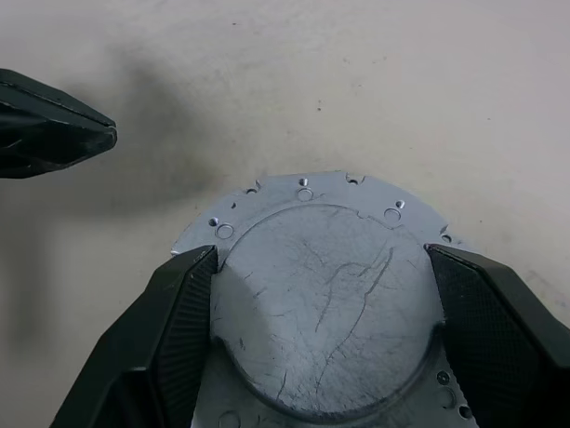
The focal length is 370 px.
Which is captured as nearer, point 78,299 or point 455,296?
point 455,296

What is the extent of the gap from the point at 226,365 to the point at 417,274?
5.3cm

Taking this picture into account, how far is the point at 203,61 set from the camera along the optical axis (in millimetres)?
192

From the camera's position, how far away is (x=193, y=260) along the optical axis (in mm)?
87

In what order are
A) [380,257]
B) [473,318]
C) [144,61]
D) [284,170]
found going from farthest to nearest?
[144,61]
[284,170]
[380,257]
[473,318]

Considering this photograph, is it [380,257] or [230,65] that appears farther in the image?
[230,65]

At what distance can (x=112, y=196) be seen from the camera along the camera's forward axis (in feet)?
0.48

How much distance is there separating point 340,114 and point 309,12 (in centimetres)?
8.4

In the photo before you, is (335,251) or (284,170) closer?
(335,251)

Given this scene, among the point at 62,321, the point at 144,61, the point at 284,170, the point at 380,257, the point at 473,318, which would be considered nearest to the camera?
the point at 473,318

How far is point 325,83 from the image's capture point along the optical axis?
18.6 cm

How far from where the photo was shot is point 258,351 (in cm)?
8.6

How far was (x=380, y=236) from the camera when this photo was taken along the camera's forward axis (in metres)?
0.10

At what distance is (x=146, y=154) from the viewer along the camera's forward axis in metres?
0.16

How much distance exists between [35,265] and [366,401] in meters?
0.12

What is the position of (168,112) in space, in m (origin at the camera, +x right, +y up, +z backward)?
(-0.055, 0.048, -0.174)

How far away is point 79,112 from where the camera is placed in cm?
11.7

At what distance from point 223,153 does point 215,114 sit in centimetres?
2.4

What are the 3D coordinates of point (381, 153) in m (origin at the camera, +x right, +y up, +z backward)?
(0.043, 0.026, -0.162)

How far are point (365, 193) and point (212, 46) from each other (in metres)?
0.14

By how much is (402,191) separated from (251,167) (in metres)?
0.07

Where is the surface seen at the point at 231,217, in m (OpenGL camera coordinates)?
(-0.016, -0.001, -0.109)

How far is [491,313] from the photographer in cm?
7.0
